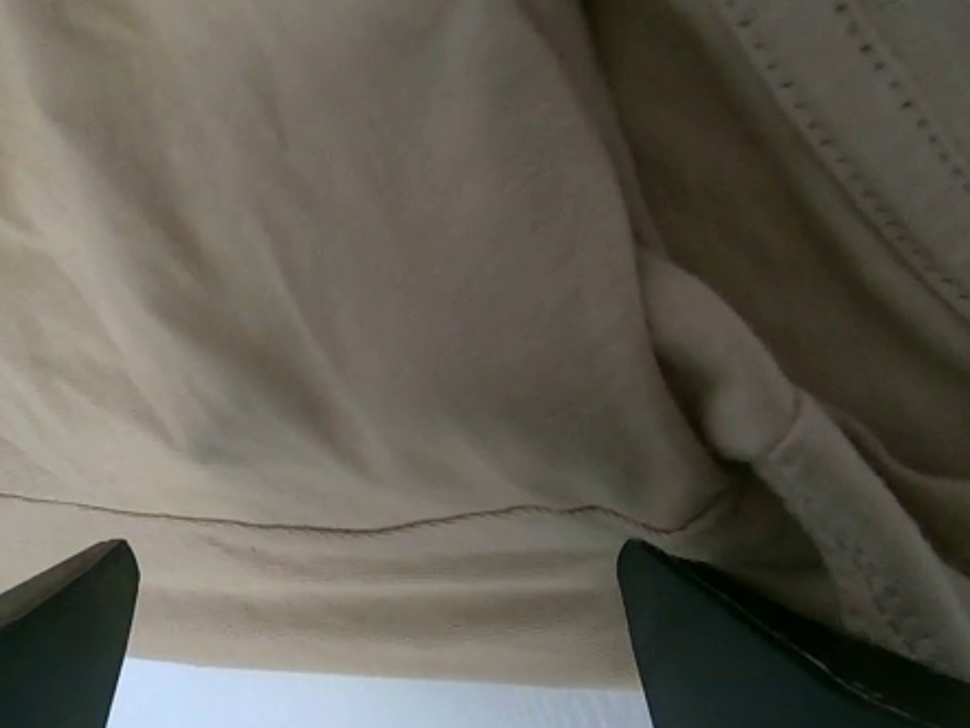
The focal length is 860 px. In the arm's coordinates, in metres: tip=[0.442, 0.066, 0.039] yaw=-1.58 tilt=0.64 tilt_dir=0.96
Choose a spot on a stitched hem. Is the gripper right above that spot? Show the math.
Stitched hem: pixel (909, 121)
Where the gripper would land: (425, 512)
Gap right in the image ≈ 0.060 m
Gap up in the image ≈ 0.074 m
Image right, in the arm's axes = (cos(yaw), sin(yaw)) = (cos(-1.58), sin(-1.58)) = (-0.009, -1.000)
Image up, in the arm's axes = (-sin(yaw), cos(yaw)) = (1.000, -0.009)
Move = gap right * image right + gap up * image up = 0.060 * (-0.009, -1.000) + 0.074 * (1.000, -0.009) = (0.073, -0.061) m
Goal = tip + move = (0.442, 0.066) + (0.073, -0.061) = (0.515, 0.005) m
Distance to move = sqrt(0.073^2 + (-0.061)^2) = 0.095 m
Lined up (within 0.02 m)? 0.095 >= 0.02, so no
